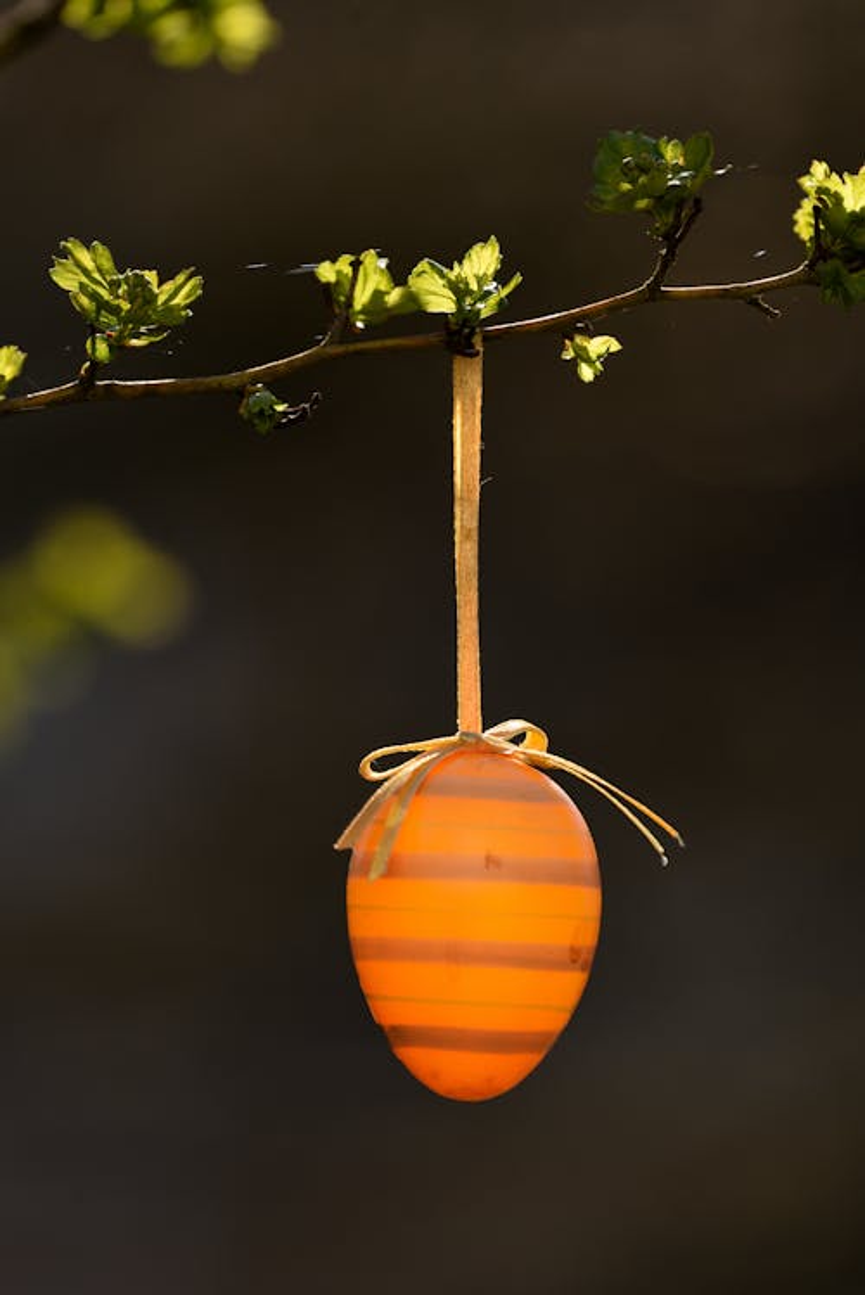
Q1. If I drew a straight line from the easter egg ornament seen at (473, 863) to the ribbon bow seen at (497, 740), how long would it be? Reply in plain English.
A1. Approximately 3.3 centimetres.

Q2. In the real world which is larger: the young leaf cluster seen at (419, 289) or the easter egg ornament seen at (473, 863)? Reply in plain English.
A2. The easter egg ornament is larger.

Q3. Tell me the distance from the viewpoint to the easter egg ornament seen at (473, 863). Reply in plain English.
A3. Estimated at 46.5 centimetres.

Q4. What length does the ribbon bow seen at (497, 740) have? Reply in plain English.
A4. around 5.4 centimetres

